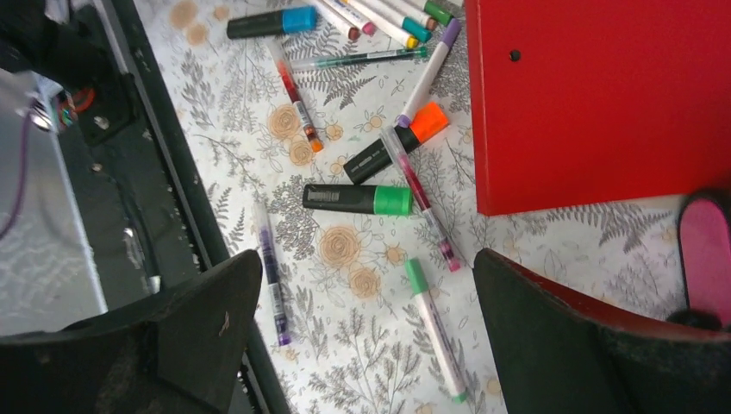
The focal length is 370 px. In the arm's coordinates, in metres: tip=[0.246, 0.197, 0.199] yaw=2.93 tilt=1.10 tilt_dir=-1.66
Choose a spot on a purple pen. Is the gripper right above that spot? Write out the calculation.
Purple pen: at (265, 228)
Where the gripper would land: (419, 274)
Offset right in the image ≈ -0.152 m
Offset up in the image ≈ 0.047 m
Image right, in the arm's axes = (cos(yaw), sin(yaw)) = (cos(2.93), sin(2.93)) = (-0.978, 0.210)
Image up, in the arm's axes = (-sin(yaw), cos(yaw)) = (-0.210, -0.978)
Move = offset right × image right + offset up × image up = -0.152 × (-0.978, 0.210) + 0.047 × (-0.210, -0.978) = (0.139, -0.078) m
Target = tip + move = (0.246, 0.197) + (0.139, -0.078) = (0.385, 0.119) m
Distance to move = √(0.139² + (-0.078)²) = 0.159 m
Lined up (within 0.02 m)? 0.159 ≥ 0.02, so no
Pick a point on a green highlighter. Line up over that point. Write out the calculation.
Green highlighter: at (384, 200)
Where the gripper would land: (419, 274)
Offset right in the image ≈ -0.029 m
Offset up in the image ≈ 0.066 m
Image right, in the arm's axes = (cos(yaw), sin(yaw)) = (cos(2.93), sin(2.93)) = (-0.978, 0.210)
Image up, in the arm's axes = (-sin(yaw), cos(yaw)) = (-0.210, -0.978)
Move = offset right × image right + offset up × image up = -0.029 × (-0.978, 0.210) + 0.066 × (-0.210, -0.978) = (0.015, -0.071) m
Target = tip + move = (0.246, 0.197) + (0.015, -0.071) = (0.261, 0.126) m
Distance to move = √(0.015² + (-0.071)²) = 0.073 m
Already lined up (within 0.02 m)? 0.073 ≥ 0.02, so no
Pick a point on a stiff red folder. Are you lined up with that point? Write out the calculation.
Stiff red folder: at (600, 75)
Where the gripper would land: (419, 274)
Offset right in the image ≈ 0.137 m
Offset up in the image ≈ 0.131 m
Image right, in the arm's axes = (cos(yaw), sin(yaw)) = (cos(2.93), sin(2.93)) = (-0.978, 0.210)
Image up, in the arm's axes = (-sin(yaw), cos(yaw)) = (-0.210, -0.978)
Move = offset right × image right + offset up × image up = 0.137 × (-0.978, 0.210) + 0.131 × (-0.210, -0.978) = (-0.161, -0.099) m
Target = tip + move = (0.246, 0.197) + (-0.161, -0.099) = (0.085, 0.098) m
Distance to move = √((-0.161)² + (-0.099)²) = 0.189 m
Lined up (within 0.02 m)? 0.189 ≥ 0.02, so no
